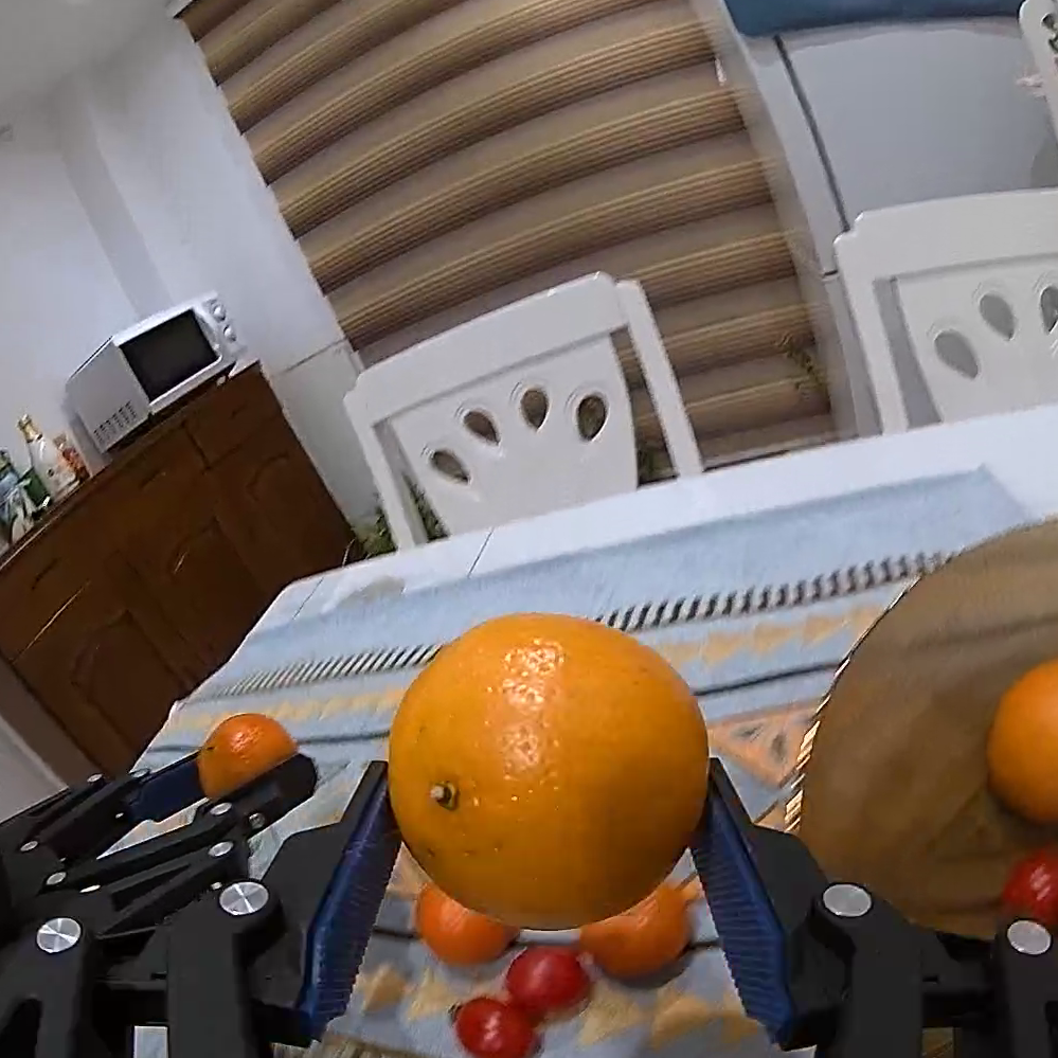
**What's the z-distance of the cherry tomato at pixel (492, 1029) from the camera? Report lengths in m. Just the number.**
0.203

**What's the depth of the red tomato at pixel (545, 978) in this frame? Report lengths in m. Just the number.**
0.214

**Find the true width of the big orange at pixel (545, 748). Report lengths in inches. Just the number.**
2.0

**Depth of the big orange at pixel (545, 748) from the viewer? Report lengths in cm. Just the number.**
8.9

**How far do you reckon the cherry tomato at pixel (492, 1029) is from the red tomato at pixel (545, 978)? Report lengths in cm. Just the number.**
2.8

